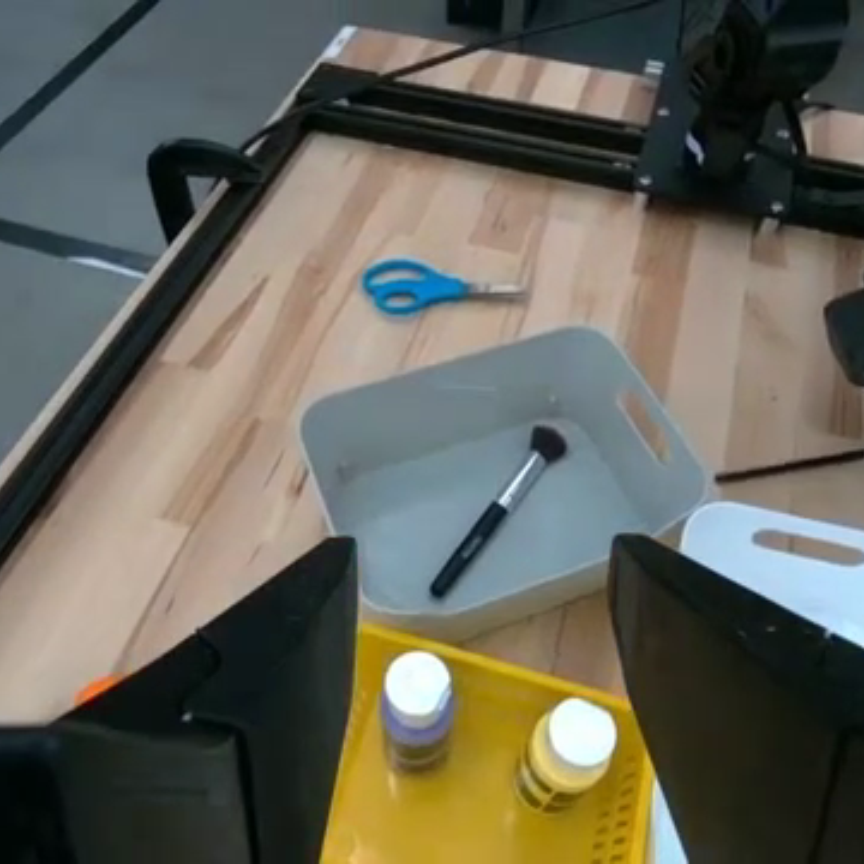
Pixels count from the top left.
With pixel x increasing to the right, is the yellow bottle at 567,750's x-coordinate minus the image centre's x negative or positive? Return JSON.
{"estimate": "positive"}
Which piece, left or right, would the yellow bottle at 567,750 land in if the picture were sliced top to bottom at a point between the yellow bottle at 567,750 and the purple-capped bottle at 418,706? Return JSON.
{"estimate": "right"}
